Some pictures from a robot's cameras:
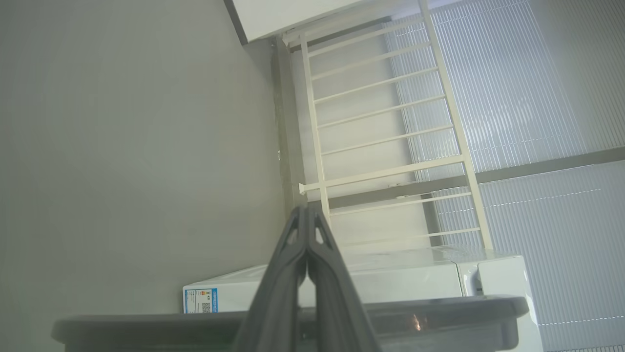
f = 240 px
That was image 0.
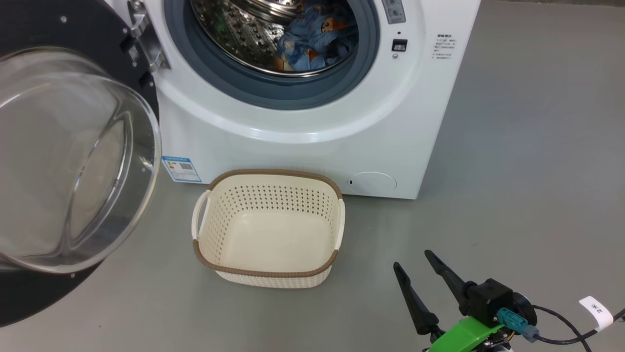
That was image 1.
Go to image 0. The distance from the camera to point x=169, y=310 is 567 millimetres.
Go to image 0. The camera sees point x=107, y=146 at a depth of 517 millimetres.
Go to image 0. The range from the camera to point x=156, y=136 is 647 millimetres.
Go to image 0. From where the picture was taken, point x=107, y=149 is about 516 millimetres away.
